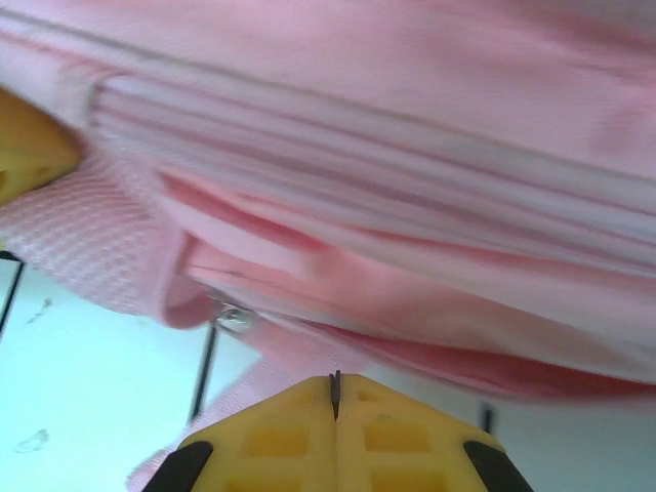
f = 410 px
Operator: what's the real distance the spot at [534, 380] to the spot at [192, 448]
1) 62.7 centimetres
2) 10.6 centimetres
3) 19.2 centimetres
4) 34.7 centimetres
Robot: 2
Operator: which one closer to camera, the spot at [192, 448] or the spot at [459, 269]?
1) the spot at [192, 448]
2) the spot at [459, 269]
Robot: 1
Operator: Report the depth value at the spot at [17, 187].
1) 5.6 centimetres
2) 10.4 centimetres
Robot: 2
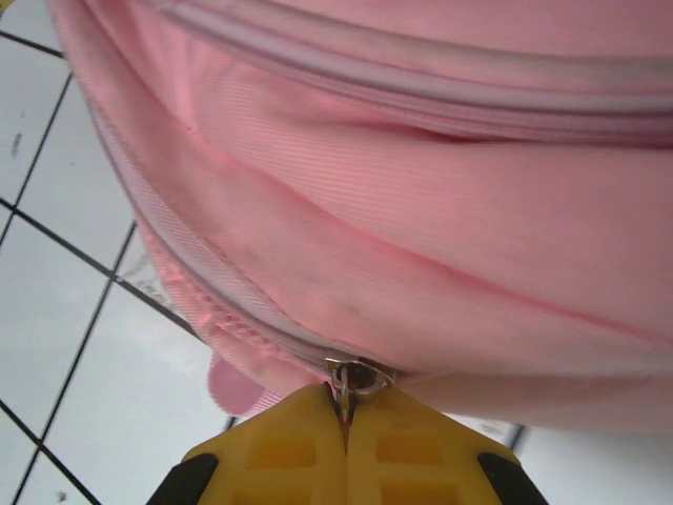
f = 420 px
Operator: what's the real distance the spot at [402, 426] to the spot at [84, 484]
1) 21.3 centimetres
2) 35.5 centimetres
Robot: 1
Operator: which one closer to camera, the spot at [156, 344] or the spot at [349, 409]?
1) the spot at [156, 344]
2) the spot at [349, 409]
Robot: 2
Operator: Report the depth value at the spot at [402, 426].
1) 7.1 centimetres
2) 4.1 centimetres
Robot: 1
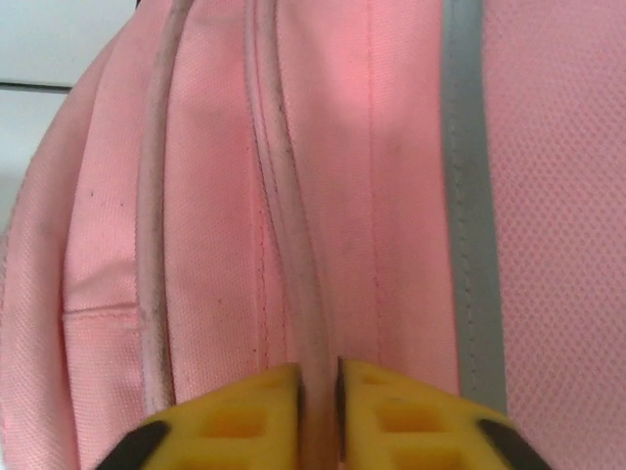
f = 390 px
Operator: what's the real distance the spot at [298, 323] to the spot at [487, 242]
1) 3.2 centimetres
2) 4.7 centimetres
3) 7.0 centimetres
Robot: 2
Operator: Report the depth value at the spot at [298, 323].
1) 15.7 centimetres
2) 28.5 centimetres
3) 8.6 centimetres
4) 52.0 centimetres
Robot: 3
